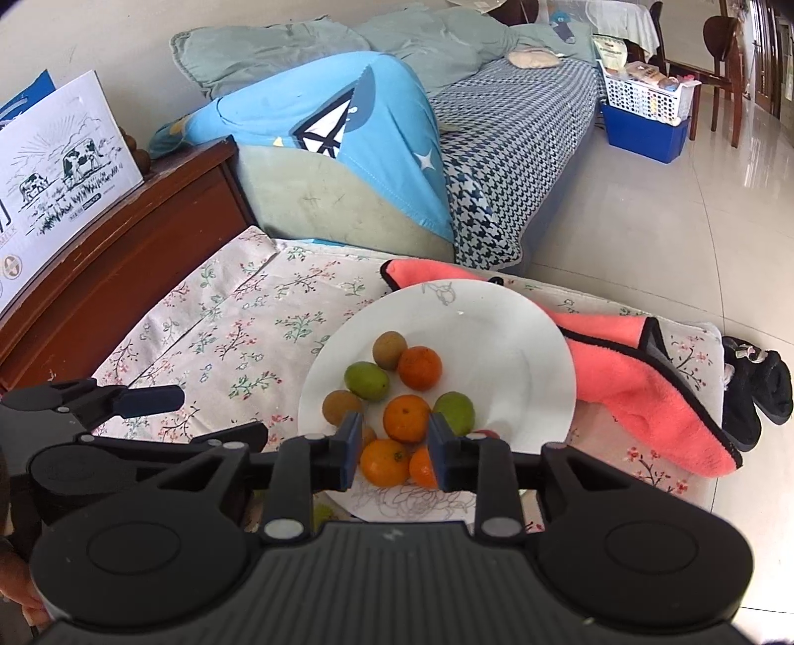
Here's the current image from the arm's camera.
Operator: Someone wants to drag the white plate located at column 502, row 352 to the pink towel located at column 624, row 368. Do they drag it right or left in the picture? Answer in JSON.
Robot: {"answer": "right"}
Operator: Going by the photo, to move the green fruit located at column 365, row 379 to where the white plate located at column 502, row 352 is, would you go right or left? Answer in JSON.
Robot: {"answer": "right"}
Operator: Does the green fruit located at column 365, row 379 measure narrower than 24 mm? Answer in JSON.
Robot: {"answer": false}
